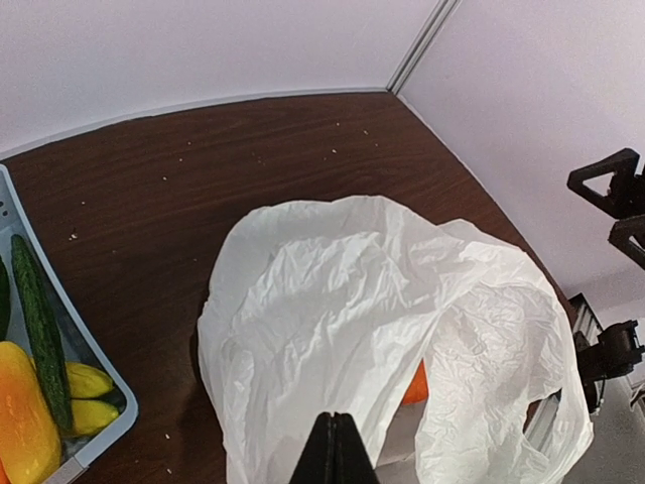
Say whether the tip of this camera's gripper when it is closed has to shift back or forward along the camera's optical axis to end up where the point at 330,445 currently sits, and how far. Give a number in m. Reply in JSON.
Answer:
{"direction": "back", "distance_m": 0.020}

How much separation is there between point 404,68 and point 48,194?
0.81m

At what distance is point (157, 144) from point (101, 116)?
118mm

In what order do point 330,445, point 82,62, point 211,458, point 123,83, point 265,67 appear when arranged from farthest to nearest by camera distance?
point 265,67 → point 123,83 → point 82,62 → point 211,458 → point 330,445

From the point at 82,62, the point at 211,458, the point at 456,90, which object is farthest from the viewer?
the point at 456,90

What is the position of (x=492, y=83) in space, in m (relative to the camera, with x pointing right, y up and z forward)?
(0.364, 0.381, 0.644)

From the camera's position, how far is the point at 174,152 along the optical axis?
0.42 m

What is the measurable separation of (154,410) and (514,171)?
0.79 metres

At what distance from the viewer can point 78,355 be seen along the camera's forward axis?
0.24 meters

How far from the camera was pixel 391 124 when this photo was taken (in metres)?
0.69

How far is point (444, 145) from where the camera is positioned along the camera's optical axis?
2.398 ft

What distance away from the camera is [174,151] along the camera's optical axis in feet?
1.38

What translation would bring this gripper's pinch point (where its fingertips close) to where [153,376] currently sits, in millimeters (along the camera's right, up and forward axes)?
(-167, -63, 180)

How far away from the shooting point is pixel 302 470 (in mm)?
63

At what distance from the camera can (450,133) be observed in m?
0.77

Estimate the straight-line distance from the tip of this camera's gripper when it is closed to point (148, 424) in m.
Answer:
0.25

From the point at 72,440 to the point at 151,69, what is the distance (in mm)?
477

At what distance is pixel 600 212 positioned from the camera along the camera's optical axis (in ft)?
1.83

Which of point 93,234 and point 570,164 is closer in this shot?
point 93,234

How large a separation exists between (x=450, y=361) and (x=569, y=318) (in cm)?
50.9

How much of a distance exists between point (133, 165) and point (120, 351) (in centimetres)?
24.3

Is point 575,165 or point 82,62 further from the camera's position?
point 575,165

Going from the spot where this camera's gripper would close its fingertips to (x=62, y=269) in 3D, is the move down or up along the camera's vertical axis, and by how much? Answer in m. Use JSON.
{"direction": "up", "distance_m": 0.034}

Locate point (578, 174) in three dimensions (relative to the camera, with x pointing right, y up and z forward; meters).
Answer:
(0.213, 0.066, 0.233)

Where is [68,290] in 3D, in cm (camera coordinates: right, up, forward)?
(-26.9, -4.0, 27.4)

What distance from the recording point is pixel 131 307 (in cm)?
29.8

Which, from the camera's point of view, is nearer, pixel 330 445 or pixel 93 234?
pixel 330 445
